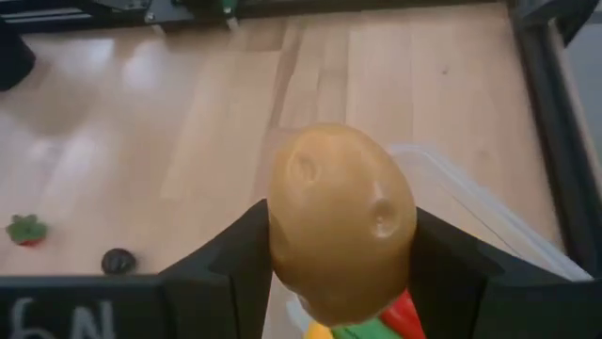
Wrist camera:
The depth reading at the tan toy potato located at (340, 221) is 8 cm.
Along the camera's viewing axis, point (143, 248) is 28 cm out.
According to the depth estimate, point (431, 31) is 33 cm from the camera.
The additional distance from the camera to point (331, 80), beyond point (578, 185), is 9 cm.
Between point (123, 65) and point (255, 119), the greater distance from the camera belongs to point (123, 65).
